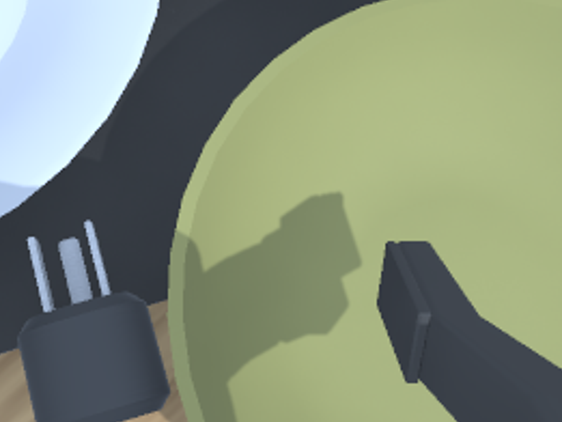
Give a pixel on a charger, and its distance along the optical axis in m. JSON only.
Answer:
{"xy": [89, 352], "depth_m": 0.152}

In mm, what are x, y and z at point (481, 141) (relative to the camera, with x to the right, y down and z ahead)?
(49, -18, 199)

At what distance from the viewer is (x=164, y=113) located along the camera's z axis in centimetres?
19.9

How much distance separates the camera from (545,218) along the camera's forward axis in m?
0.20

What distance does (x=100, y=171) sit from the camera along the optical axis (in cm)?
19.3

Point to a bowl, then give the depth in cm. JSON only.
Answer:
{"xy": [550, 237], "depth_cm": 20.0}

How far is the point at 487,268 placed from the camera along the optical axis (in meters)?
0.20

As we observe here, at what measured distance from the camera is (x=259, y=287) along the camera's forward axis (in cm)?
18.0

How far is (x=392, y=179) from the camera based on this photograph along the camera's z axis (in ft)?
0.65

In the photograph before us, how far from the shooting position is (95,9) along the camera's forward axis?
188 mm

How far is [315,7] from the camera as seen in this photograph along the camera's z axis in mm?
211

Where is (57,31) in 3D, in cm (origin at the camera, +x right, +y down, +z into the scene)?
(-5.7, -4.6, 19.0)
